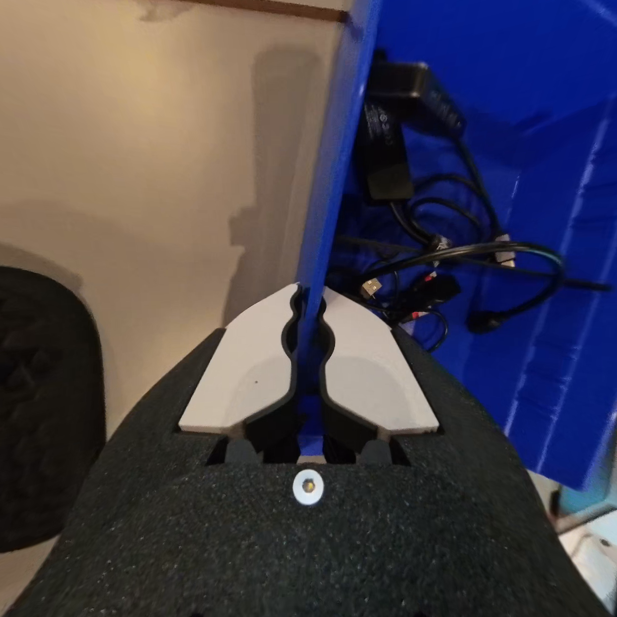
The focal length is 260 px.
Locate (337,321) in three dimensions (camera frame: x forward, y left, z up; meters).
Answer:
(0.099, -0.011, -0.005)

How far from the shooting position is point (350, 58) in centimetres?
11.5

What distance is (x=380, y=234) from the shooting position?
206mm

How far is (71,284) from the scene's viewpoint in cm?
16.6

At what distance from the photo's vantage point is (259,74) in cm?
17.1

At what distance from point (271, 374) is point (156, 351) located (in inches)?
5.79

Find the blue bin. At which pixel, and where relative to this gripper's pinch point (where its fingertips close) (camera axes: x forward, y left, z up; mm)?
(334,167), offset (-42, -10, 45)

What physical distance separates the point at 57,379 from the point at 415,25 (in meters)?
0.307

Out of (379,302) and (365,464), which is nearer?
(365,464)

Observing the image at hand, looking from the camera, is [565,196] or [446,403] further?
[565,196]

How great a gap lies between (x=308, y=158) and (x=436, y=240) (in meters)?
0.107

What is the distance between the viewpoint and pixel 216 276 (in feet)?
0.615

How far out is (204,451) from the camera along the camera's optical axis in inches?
2.27

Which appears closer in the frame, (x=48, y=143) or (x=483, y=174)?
(x=48, y=143)

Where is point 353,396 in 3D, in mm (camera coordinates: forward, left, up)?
(70, -12, -24)

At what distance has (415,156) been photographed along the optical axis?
20.5cm

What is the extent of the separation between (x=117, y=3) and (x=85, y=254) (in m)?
0.145

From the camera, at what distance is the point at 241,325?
0.096 metres
